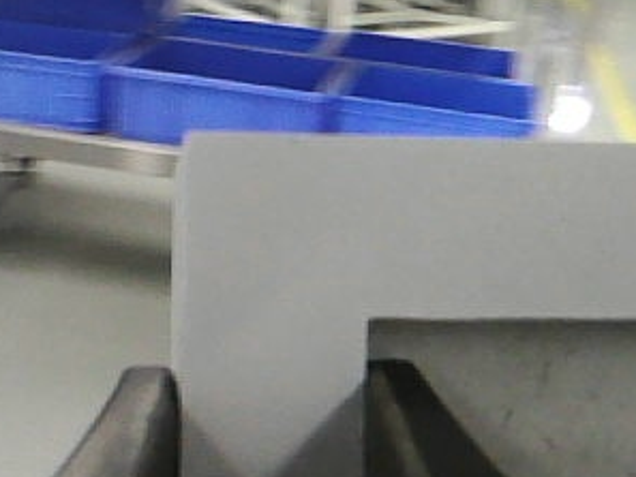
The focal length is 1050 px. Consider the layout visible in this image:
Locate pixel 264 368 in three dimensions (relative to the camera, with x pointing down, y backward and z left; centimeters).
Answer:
(1.4, -11.8, 0.6)

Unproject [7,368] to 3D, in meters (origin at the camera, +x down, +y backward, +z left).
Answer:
(0.258, -2.096, 0.613)

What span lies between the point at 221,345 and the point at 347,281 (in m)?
0.016

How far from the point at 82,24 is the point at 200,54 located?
13.16 inches

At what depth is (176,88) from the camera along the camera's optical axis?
7.231 ft

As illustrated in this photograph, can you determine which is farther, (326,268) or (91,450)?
(326,268)

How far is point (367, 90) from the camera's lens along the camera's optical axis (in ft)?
8.135

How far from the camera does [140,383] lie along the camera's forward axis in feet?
0.358

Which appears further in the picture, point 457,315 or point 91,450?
point 457,315

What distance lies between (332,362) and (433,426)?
0.015 meters

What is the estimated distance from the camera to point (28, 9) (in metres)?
2.601

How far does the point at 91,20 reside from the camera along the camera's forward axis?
2.598m

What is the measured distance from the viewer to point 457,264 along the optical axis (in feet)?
0.396

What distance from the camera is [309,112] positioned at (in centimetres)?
215.4

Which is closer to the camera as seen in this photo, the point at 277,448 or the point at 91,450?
the point at 91,450

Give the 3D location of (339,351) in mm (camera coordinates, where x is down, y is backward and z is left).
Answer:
(13, -119, -2)

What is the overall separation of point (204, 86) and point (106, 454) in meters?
2.135

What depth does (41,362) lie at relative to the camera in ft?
7.014

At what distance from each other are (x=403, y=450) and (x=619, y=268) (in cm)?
3.6

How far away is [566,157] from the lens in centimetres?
12.3
